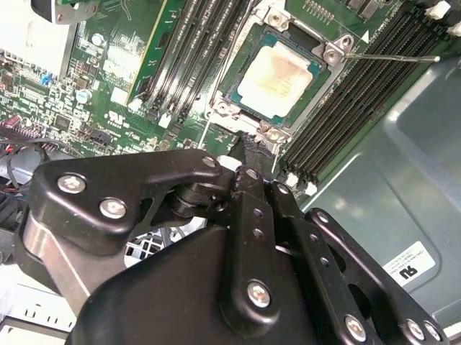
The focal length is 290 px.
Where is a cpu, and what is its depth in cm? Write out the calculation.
Pixel: (280, 72)
Endpoints: (255, 111), (294, 52)
Size in pixels = √((294 − 255)² + (111 − 52)²) = 71 px
Real size ≈ 4.8 cm
Distance from the camera = focal length × real size / size in pixels = 290 × 4.8 / 71 = 19.6 cm
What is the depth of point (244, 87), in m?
0.204
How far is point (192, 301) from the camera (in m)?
0.060
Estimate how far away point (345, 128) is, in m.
0.227
